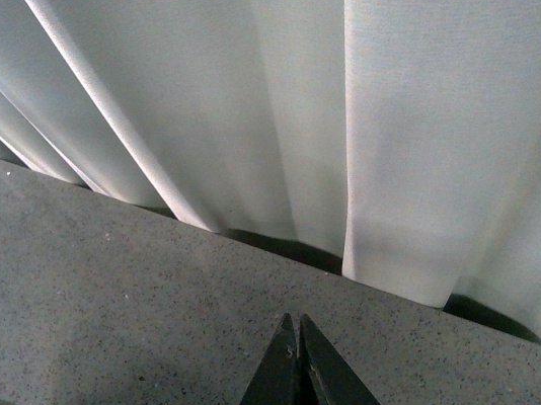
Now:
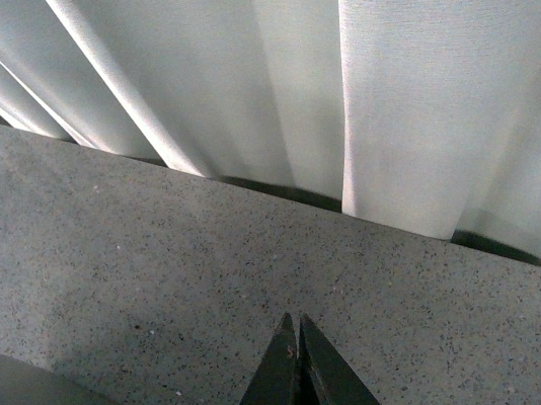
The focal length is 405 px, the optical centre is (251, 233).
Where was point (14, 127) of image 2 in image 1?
[32, 169]
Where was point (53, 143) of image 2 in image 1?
[68, 187]
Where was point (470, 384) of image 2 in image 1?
out of view
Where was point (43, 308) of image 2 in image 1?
[50, 353]
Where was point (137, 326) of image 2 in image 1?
[141, 377]
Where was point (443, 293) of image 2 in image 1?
[436, 361]
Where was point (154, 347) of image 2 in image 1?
[157, 400]
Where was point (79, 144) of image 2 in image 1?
[93, 190]
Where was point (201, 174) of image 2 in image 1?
[208, 229]
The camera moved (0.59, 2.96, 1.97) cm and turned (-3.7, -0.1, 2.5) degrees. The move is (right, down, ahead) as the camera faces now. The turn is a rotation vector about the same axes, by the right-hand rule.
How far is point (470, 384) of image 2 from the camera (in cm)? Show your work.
In image 1: out of view, so can't triangulate
Depth by eye ≈ 27.2 cm
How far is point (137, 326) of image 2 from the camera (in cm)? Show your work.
In image 1: (141, 377)
Lens distortion: small
With the camera's turn undone = (141, 377) rotated by (3.7, 0.1, -2.5) degrees = (150, 353)
Shift in y = 353 − 326 = 27 px
Pixels from centre = 353 − 233 = 120 px
Depth = (focal length × move down − pixels from centre × move ahead) ÷ shift = (405 × 2.96 − 120 × 1.97) ÷ 27 = (1198.8 − 236.4) ÷ 27 = 962.4 ÷ 27 = 35.6 cm
